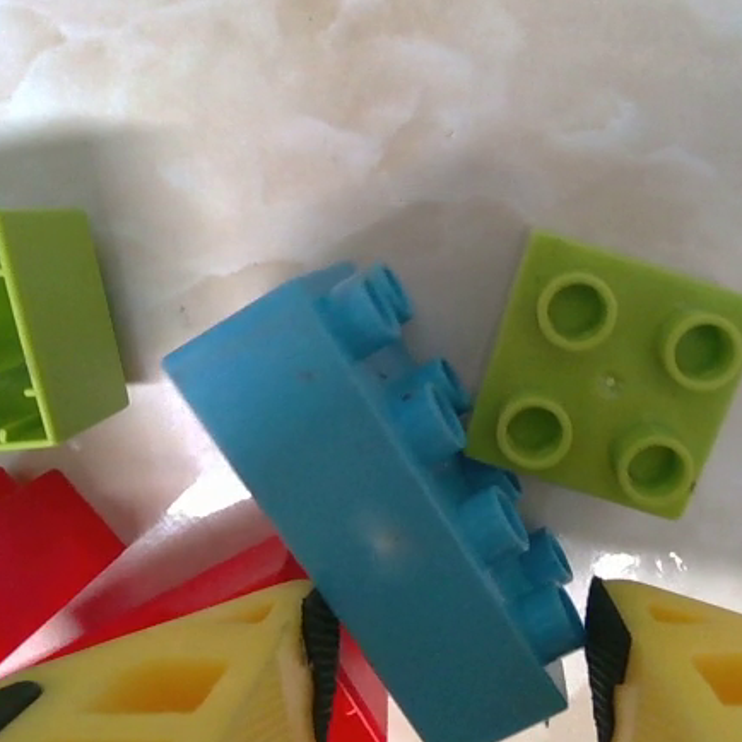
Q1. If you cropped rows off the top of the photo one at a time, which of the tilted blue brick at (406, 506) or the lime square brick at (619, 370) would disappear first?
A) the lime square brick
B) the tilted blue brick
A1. A

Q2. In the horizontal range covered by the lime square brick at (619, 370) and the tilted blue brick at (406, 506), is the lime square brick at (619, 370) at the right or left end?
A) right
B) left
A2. A

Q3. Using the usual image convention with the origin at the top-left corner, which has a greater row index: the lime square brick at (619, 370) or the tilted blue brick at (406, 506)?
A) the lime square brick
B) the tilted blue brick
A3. B

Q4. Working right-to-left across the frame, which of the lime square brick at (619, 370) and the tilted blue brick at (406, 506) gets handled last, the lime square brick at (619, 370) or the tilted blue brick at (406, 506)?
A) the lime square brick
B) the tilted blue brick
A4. B

